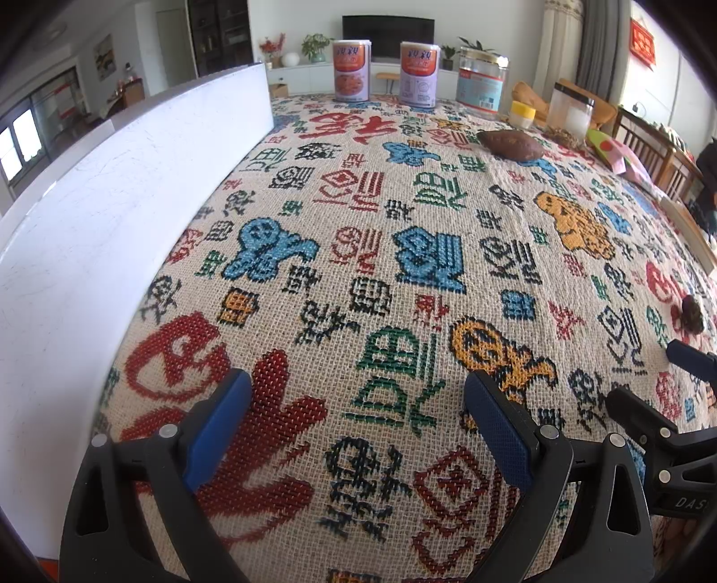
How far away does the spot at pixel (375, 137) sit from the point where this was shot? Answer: 11.0 inches.
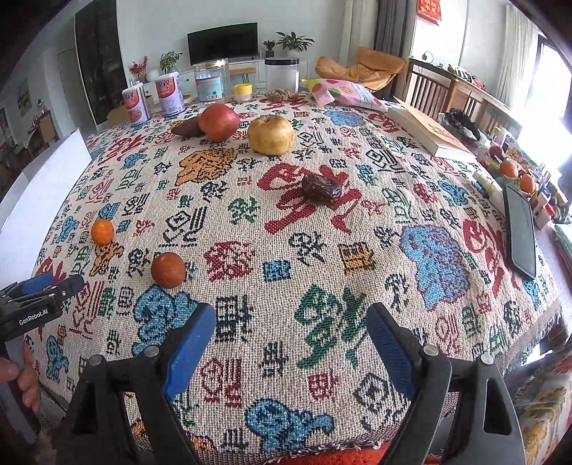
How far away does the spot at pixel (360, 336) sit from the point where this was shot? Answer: 6.1 inches.
